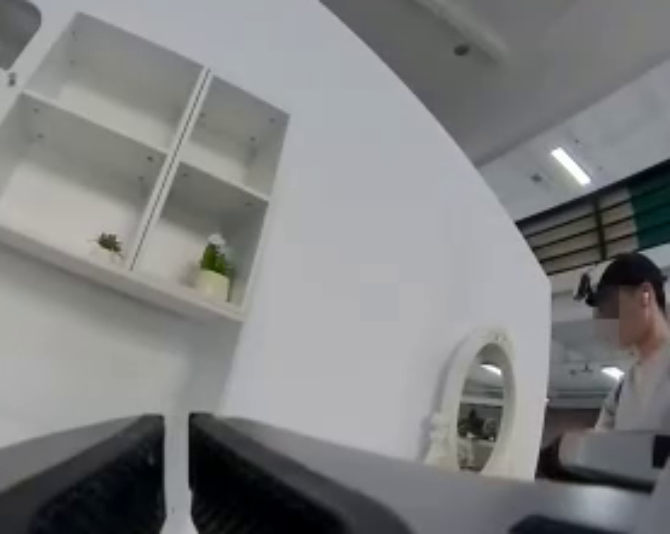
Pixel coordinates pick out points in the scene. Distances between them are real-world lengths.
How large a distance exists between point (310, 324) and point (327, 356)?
4.78 inches

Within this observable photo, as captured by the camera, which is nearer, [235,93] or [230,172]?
[235,93]

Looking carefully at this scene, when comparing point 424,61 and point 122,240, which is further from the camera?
point 424,61

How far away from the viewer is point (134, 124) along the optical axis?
0.96 meters

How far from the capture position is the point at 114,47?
796mm

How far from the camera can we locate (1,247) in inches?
27.41

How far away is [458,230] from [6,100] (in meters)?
1.88

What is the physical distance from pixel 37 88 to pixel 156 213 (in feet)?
1.56

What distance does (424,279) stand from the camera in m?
1.64

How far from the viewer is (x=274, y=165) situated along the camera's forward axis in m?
1.01

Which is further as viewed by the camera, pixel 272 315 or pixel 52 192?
pixel 272 315

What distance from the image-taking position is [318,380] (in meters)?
1.21

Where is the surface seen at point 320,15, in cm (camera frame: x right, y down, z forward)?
(1.7, -130.1, 174.1)

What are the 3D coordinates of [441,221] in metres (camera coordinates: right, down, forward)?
(0.499, -0.207, 1.812)

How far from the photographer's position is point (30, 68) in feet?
1.85

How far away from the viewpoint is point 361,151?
1585 millimetres

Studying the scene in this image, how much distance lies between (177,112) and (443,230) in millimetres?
1289

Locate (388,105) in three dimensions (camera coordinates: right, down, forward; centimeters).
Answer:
(29.8, -78.5, 181.7)

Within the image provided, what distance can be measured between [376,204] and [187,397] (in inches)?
40.98

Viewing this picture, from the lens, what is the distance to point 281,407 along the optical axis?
3.632 feet

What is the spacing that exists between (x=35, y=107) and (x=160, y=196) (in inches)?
15.56

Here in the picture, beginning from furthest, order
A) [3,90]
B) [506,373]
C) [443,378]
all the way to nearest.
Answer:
[506,373]
[443,378]
[3,90]

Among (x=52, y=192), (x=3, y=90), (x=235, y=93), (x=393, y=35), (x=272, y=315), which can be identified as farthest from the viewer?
(x=393, y=35)
